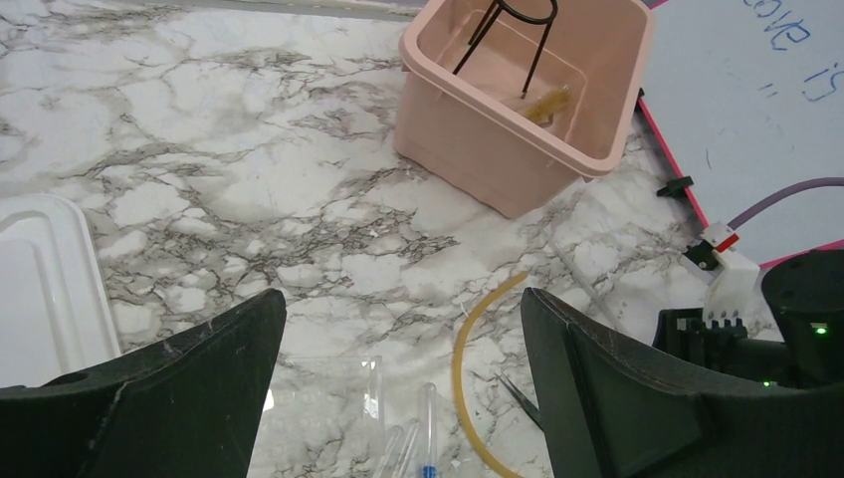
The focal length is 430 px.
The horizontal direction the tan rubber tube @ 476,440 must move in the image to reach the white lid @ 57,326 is left.
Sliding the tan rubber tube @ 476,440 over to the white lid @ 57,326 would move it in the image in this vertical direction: up.
